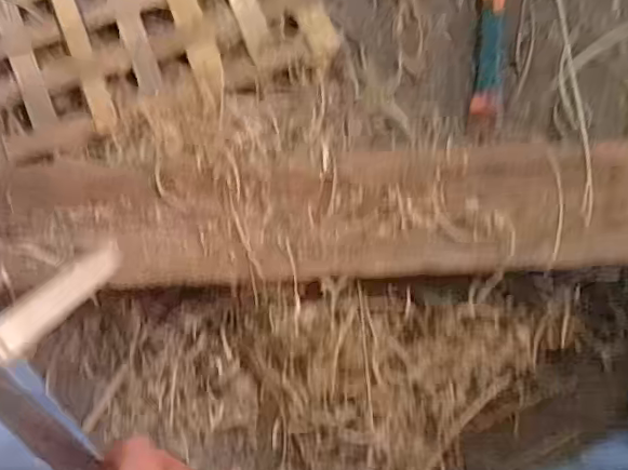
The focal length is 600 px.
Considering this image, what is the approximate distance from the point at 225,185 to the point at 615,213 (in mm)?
340

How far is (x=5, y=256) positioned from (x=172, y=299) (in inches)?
5.70

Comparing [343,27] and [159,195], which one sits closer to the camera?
[159,195]

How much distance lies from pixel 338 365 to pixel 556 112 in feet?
1.057

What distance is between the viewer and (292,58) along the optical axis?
1.904 ft

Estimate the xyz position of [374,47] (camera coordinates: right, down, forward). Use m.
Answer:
(0.057, -0.183, 0.603)

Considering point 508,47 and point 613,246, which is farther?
point 508,47

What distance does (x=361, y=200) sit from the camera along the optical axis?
1.755ft

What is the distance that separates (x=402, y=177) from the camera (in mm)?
544

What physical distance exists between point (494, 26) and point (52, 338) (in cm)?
52.2

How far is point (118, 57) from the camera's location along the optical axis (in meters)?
0.563

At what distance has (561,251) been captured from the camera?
0.542m

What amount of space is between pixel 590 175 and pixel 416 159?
0.506ft

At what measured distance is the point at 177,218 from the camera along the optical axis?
51.3 centimetres

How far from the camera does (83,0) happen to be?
0.569m

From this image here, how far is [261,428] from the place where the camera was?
1.755ft

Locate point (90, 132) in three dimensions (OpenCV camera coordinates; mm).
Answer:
(-210, -96, 549)

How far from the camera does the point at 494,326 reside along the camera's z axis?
0.567m

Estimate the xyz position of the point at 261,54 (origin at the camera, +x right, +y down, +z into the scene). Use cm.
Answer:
(-5.2, -17.2, 57.8)

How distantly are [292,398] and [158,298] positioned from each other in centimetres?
14.9
